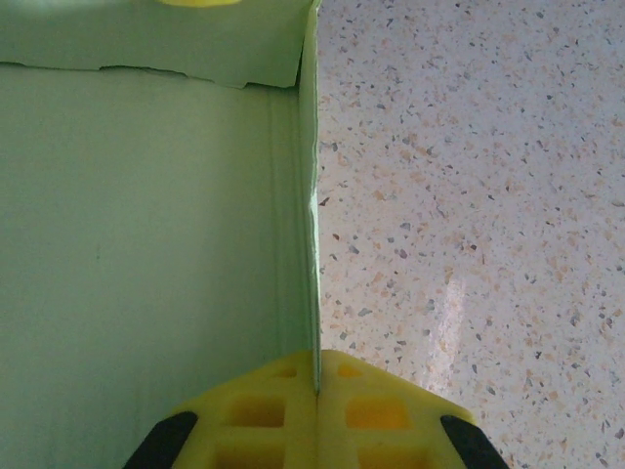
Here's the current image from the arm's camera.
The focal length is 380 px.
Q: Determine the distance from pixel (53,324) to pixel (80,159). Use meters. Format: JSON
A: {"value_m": 0.046}
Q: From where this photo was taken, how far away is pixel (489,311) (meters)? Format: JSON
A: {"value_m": 0.126}
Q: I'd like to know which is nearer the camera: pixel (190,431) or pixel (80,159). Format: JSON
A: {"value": "pixel (190,431)"}
